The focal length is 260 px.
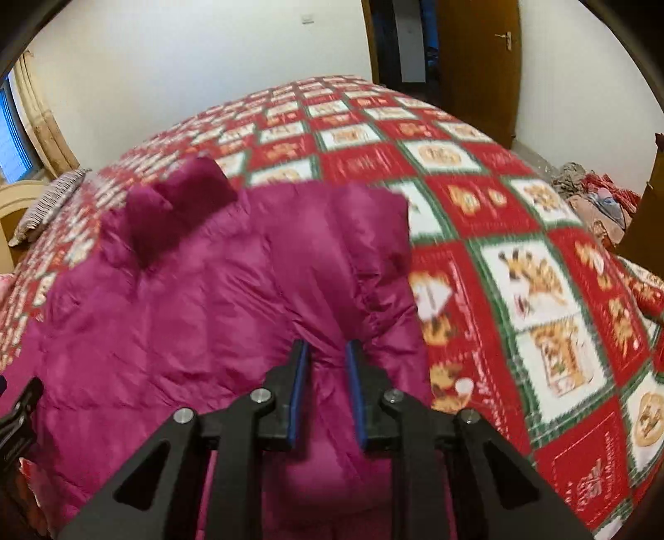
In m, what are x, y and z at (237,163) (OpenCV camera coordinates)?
(-0.128, -0.179, 0.330)

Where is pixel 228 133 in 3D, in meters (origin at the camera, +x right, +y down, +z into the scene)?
(-0.209, -0.330, 0.457)

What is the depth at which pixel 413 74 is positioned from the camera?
8.331ft

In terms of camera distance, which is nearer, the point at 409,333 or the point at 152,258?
the point at 409,333

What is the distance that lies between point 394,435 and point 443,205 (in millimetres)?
203

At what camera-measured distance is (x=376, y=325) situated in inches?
4.54

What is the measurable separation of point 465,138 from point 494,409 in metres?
0.370

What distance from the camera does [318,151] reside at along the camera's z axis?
305mm

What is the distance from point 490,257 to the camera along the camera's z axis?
163 millimetres

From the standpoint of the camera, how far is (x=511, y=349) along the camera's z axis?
120 mm

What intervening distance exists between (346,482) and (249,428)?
0.165ft

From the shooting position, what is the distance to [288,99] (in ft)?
1.865

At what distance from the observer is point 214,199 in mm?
211

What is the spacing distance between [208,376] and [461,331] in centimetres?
14.5

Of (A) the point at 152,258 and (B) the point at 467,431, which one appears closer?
(B) the point at 467,431

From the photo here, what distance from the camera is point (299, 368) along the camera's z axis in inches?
3.70

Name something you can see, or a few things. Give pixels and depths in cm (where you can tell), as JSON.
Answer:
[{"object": "jacket", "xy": [187, 299], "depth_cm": 15.1}, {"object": "brown door", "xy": [477, 62]}]

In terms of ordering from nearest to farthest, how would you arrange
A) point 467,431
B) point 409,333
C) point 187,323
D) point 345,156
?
point 467,431 < point 409,333 < point 187,323 < point 345,156
